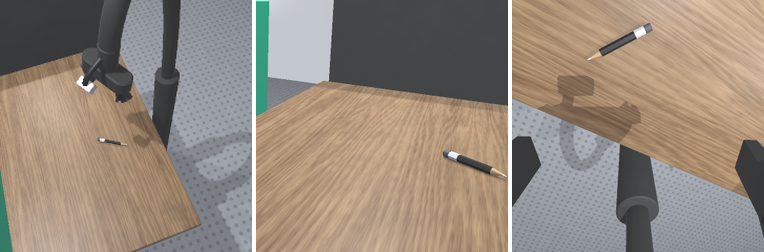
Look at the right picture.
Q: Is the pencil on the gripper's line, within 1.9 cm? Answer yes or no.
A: no
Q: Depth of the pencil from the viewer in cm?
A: 28
